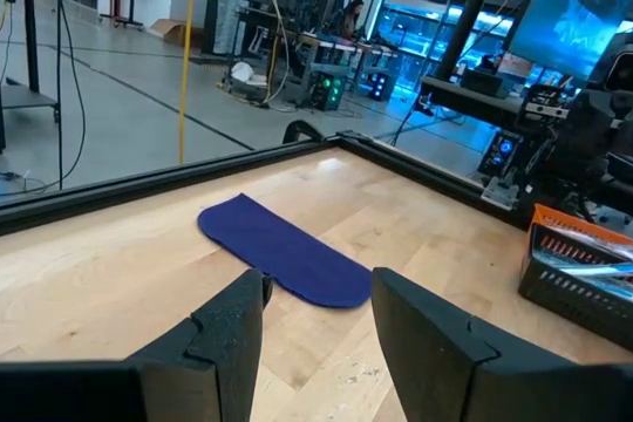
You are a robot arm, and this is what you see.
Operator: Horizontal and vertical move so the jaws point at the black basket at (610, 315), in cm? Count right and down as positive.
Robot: (32.2, 17.0)
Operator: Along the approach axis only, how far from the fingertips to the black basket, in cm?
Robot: 22.6
